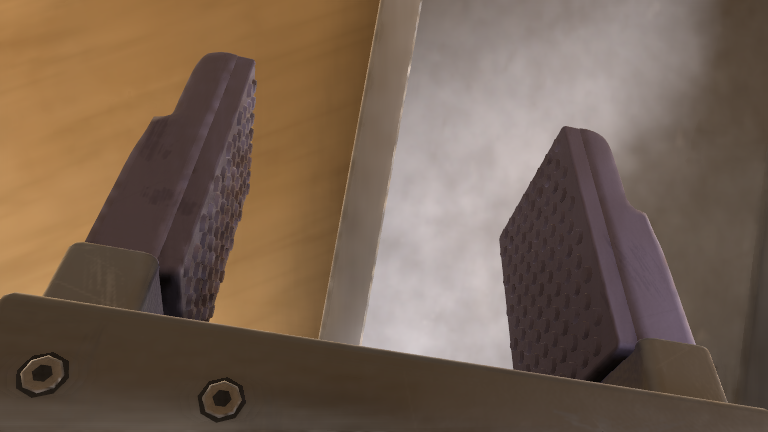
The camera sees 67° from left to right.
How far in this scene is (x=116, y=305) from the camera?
0.07 meters

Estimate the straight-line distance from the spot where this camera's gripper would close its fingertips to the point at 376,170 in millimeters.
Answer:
47

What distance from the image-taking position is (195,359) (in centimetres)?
6.3

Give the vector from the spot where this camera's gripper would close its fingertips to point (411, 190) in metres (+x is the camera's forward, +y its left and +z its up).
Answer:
(0.227, -0.015, 0.003)

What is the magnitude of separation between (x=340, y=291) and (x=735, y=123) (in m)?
0.34

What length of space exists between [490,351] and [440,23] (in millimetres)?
206

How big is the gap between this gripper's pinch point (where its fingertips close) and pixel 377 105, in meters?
0.05

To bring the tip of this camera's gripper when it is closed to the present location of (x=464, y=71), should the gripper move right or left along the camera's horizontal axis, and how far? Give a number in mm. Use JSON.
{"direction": "right", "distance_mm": 48}

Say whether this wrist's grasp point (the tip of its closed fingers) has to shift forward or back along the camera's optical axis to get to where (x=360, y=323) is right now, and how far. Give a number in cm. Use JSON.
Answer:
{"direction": "forward", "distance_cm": 4.3}

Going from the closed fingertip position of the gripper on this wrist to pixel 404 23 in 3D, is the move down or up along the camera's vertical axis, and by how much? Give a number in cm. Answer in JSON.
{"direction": "up", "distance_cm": 4.7}

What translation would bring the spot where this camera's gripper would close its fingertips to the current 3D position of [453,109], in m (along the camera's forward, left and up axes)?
(0.233, -0.041, 0.054)

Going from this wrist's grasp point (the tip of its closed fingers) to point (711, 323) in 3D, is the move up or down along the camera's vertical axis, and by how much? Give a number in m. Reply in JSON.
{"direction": "down", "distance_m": 0.083}

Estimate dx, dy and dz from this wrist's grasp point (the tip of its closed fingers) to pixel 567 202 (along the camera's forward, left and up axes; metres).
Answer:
(-0.020, -0.033, -0.010)

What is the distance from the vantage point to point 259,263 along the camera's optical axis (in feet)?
1.14

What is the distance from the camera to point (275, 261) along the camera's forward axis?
1.143 ft

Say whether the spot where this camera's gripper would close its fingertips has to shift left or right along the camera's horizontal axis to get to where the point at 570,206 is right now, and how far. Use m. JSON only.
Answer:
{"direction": "right", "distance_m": 0.033}

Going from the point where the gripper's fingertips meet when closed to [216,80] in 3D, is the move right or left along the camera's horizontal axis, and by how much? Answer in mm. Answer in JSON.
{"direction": "left", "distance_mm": 32}

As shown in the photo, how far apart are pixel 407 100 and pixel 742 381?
0.28 m

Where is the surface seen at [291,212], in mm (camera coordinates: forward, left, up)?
(351, 56, 2)

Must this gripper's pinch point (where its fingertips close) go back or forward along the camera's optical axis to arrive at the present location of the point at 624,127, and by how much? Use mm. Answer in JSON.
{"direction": "forward", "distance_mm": 248}
